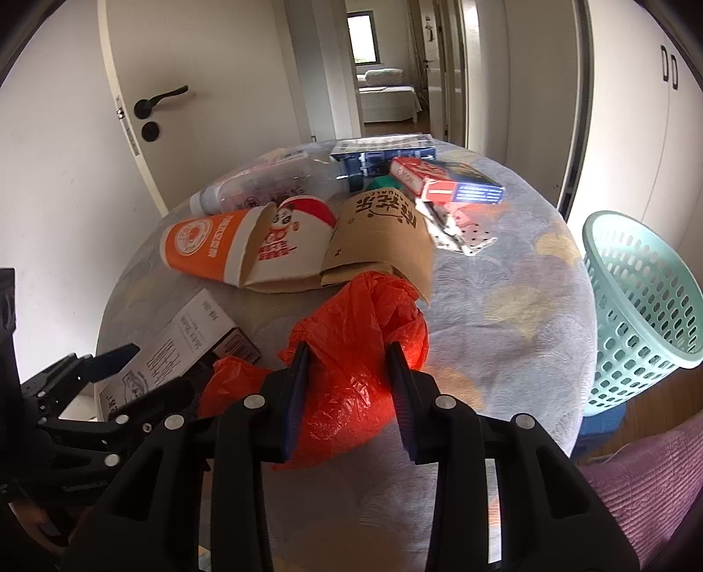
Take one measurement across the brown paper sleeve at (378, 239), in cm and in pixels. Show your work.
Real span ≈ 7.8 cm
Edges: (334, 233), (434, 247)
Span in pixels = √((434 − 334)² + (247 − 233)²) = 101 px
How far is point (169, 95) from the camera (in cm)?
40.2
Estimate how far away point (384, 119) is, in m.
3.202
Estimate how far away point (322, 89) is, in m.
1.878
